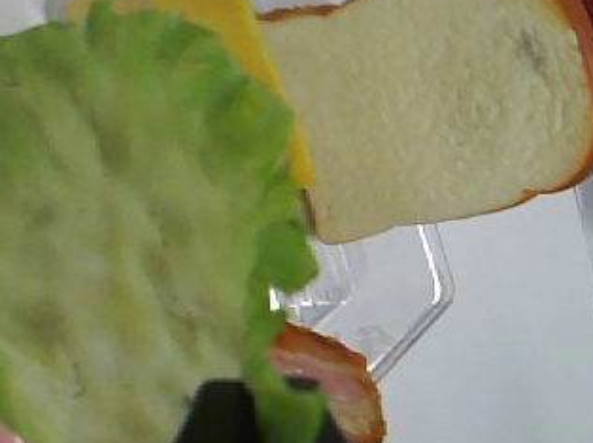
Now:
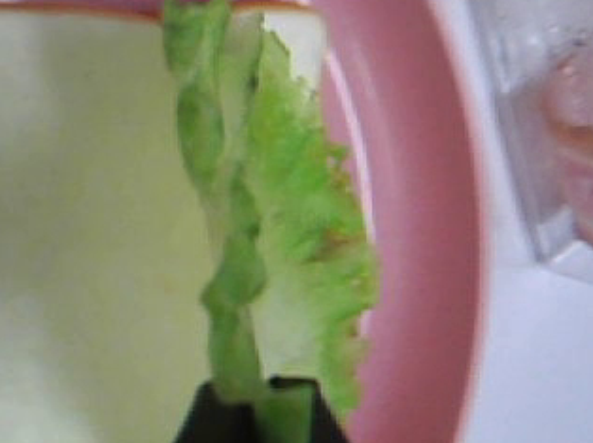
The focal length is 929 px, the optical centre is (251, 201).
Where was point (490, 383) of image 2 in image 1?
out of view
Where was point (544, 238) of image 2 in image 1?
hidden
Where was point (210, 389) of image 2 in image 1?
on the gripper
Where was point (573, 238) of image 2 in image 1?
hidden
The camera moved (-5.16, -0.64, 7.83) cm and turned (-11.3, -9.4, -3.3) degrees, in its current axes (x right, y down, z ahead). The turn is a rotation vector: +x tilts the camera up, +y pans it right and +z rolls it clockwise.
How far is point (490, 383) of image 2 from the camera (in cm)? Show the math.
In image 1: out of view, so can't triangulate
Depth by eye ≈ 28.1 cm
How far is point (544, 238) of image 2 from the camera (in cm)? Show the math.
In image 1: hidden, so can't triangulate
Depth by eye ≈ 29.0 cm
